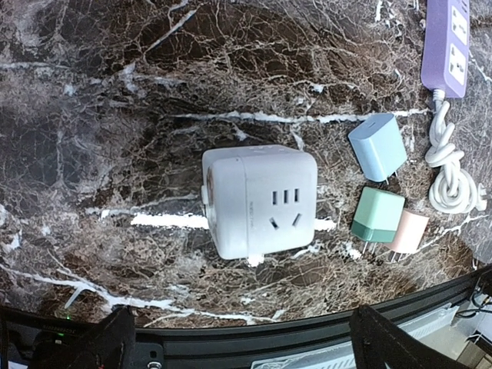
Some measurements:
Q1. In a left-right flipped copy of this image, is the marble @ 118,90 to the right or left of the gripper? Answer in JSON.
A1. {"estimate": "right"}

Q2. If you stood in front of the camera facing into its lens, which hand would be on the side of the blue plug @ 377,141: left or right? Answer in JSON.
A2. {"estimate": "left"}

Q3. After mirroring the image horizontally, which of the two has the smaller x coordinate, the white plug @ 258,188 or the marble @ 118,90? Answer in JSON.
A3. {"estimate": "the white plug"}

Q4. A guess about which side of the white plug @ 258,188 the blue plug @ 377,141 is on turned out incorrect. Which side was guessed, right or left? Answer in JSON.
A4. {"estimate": "left"}

